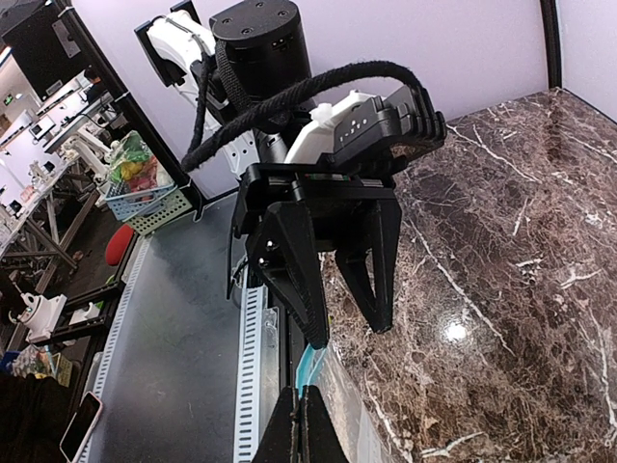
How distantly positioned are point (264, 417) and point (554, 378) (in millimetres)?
362

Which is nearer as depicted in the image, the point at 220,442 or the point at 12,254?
the point at 220,442

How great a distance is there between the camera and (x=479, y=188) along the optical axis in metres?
0.505

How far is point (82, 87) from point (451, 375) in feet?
16.948

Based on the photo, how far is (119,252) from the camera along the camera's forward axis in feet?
5.046

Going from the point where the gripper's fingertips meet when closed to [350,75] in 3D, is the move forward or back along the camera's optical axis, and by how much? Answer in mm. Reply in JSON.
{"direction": "forward", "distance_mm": 23}

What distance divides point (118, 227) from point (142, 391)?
118.08 inches

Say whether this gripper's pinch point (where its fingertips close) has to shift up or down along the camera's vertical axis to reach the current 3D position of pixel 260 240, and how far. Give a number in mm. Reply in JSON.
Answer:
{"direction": "up", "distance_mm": 47}

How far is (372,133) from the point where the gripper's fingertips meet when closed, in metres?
0.103

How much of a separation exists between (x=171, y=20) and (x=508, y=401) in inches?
24.64

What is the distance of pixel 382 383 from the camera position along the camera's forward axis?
1.198 ft

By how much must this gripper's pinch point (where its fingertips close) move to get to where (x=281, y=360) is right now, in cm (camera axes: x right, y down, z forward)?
(-2.7, 12.9, 35.0)

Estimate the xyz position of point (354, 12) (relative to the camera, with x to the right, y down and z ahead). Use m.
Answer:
(0.110, -0.444, 0.560)

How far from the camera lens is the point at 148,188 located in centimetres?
81.3

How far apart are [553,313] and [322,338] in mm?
340

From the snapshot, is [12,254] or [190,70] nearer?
[190,70]

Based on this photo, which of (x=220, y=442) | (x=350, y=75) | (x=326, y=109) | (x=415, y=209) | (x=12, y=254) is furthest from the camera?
(x=12, y=254)

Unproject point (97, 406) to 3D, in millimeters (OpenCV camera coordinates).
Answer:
(-394, 340, 501)

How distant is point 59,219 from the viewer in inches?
124.38

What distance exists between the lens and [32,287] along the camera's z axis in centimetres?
262.1

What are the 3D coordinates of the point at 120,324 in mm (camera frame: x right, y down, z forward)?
(-409, 211, 662)

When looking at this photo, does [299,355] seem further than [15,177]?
No

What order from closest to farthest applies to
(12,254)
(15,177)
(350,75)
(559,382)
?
(350,75), (559,382), (12,254), (15,177)

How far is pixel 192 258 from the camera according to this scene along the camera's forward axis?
0.717 meters

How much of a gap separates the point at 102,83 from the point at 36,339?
741 millimetres

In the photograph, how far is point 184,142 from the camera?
2.451 ft

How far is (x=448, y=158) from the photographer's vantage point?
1.942ft
